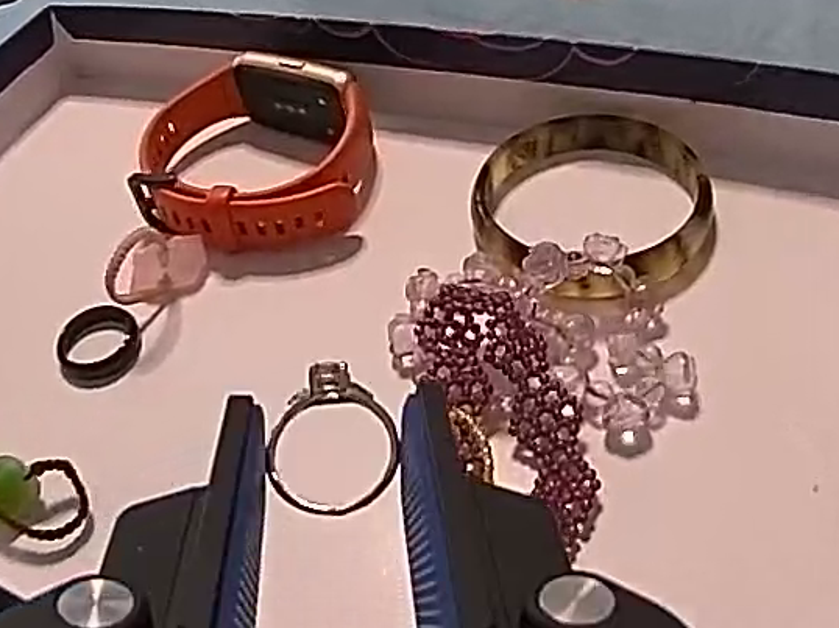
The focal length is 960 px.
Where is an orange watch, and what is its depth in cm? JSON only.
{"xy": [300, 98], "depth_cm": 27.6}
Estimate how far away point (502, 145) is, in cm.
25.5
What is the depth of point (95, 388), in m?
0.227
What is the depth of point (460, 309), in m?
0.206
